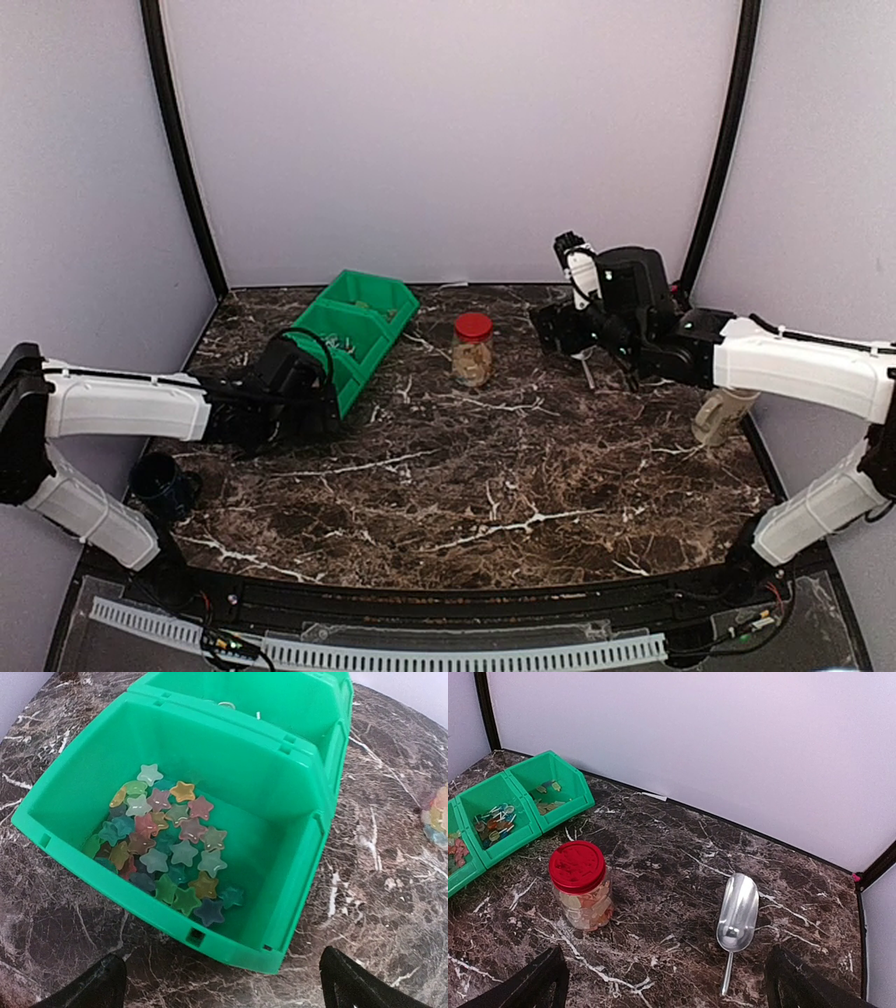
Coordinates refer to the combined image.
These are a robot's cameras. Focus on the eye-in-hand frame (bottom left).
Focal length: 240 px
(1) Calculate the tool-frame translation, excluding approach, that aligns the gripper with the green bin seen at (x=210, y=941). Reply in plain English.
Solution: Getting the TCP in line with the green bin seen at (x=210, y=941) takes 0.6cm to the left and 1.1cm up.
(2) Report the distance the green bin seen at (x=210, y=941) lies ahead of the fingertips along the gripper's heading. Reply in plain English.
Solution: Along the gripper's pointing direction, the green bin seen at (x=210, y=941) lies ahead of the fingertips by 0.6cm.
